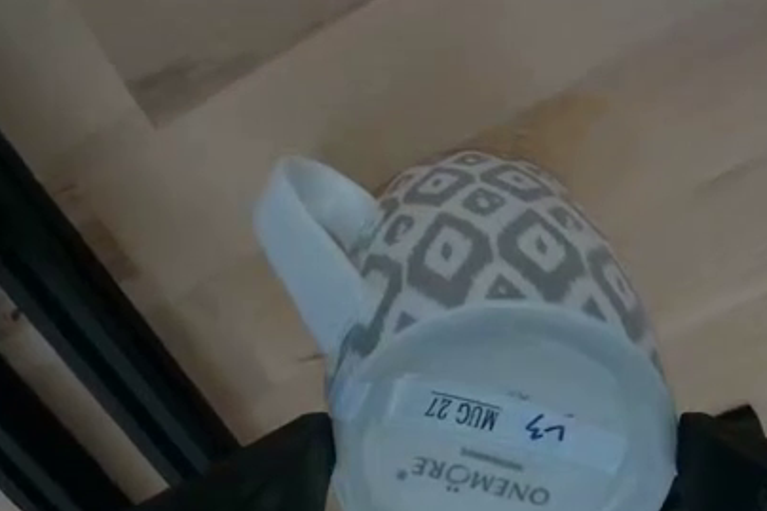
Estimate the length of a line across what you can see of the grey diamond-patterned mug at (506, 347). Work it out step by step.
Physical size ≈ 5.8 cm
Opposite edges: (326, 401), (641, 307)
Size in the image = √((641 − 326)² + (401 − 307)²) = 329 px
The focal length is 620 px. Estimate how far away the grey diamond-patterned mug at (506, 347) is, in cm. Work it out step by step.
Depth = focal length × physical size / size in the image = 620 × 5.8 / 329 = 10.9 cm
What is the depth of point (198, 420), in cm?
21.3
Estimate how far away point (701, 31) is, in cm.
17.2
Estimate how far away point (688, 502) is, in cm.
10.1
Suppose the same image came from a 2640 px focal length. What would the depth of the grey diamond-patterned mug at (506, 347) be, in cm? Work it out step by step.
Depth = focal length × physical size / size in the image = 2640 × 5.8 / 329 = 46.5 cm
